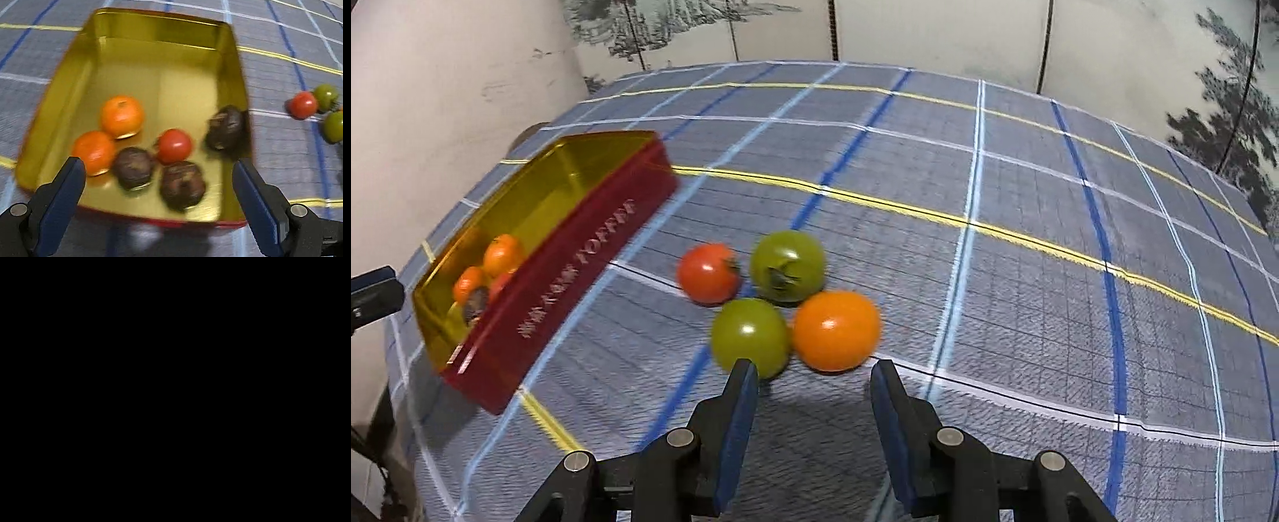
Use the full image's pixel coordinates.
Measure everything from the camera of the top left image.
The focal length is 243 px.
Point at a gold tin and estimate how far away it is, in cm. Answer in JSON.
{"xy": [157, 26], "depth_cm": 30.2}
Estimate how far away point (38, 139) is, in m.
0.186
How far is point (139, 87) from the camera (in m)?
0.270
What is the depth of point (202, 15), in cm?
38.4
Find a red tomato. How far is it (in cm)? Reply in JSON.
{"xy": [175, 145], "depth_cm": 19.7}
